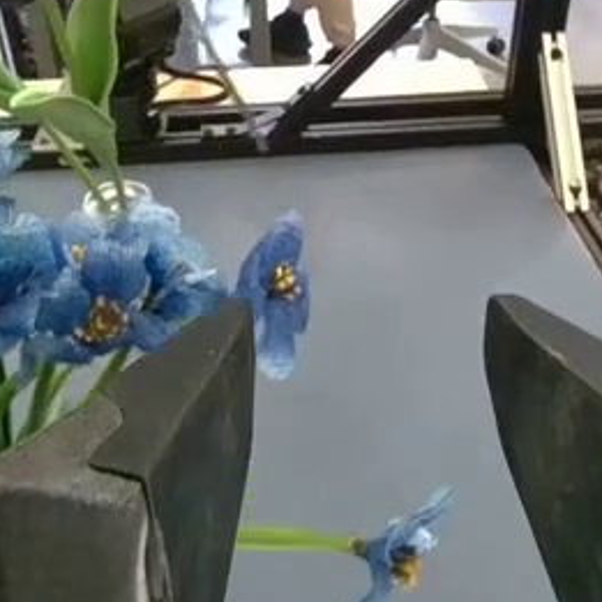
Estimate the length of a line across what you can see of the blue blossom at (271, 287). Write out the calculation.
Real span ≈ 3.3 cm
Opposite edges: (266, 234), (281, 376)
Span in the image = √((281 − 266)² + (376 − 234)²) = 143 px
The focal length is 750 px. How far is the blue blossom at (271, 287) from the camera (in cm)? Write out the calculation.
Distance = focal length × real span / span in the image = 750 × 3.3 / 143 = 17.3 cm
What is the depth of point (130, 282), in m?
0.160
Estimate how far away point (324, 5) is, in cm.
213.4
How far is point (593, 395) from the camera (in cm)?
7.3
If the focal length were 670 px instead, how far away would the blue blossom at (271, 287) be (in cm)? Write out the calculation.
Distance = focal length × real span / span in the image = 670 × 3.3 / 143 = 15.5 cm
